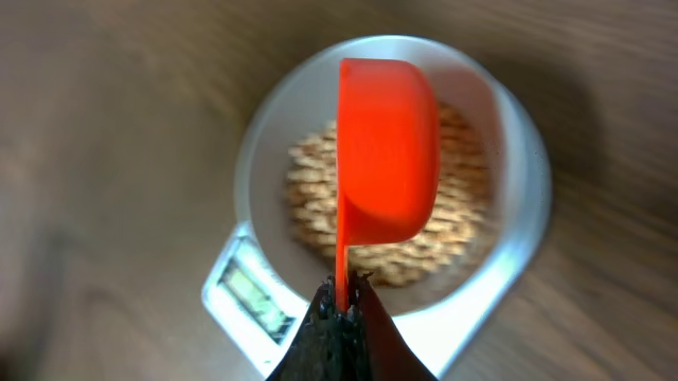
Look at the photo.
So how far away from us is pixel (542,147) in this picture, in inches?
about 7.5 inches

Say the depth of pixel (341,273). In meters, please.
about 0.087 meters

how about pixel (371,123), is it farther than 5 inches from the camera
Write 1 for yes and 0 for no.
0

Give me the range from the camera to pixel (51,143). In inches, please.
about 16.0 inches

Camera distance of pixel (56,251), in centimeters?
about 36.4 centimeters

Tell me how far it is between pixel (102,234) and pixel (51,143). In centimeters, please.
about 16.4 centimeters

